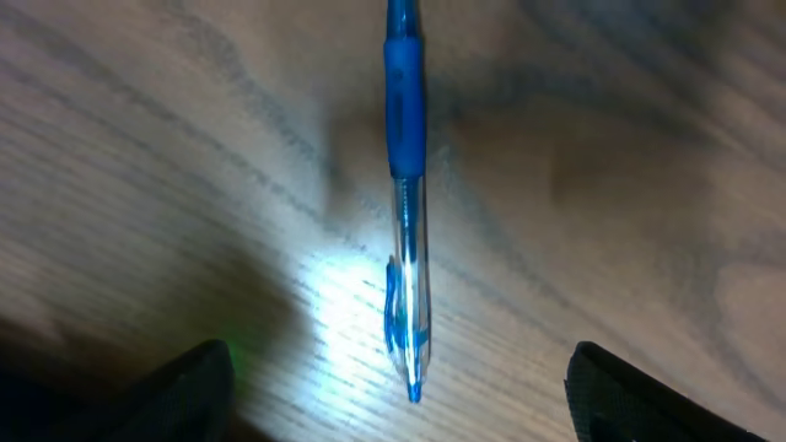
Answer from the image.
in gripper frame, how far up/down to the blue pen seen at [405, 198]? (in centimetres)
up by 2.2 centimetres
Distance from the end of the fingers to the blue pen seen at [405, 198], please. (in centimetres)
5.3 centimetres
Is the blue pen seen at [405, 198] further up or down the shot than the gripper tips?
up
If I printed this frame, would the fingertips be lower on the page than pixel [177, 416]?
no
